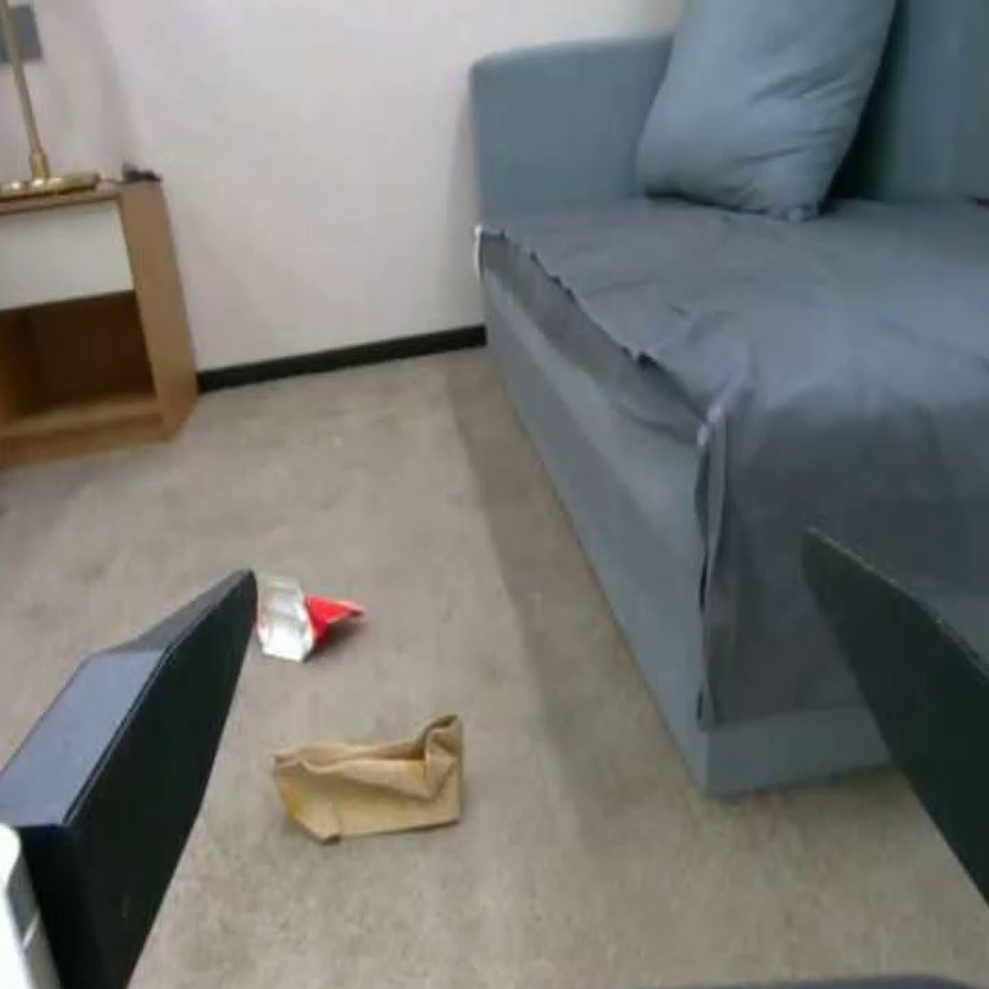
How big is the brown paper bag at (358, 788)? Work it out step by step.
Physical size ≈ 17.0 cm
Edges: (286, 804), (461, 767)
Size in the image = √((461 - 286)² + (804 - 767)²) = 179 px
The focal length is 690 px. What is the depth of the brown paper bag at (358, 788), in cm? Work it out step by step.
Distance = focal length × physical size / size in the image = 690 × 17.0 / 179 = 65.5 cm
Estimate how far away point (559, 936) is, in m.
0.546
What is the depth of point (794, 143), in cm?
115.4
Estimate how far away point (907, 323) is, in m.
0.599
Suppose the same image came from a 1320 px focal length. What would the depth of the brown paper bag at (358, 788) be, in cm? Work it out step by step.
Distance = focal length × physical size / size in the image = 1320 × 17.0 / 179 = 125.4 cm
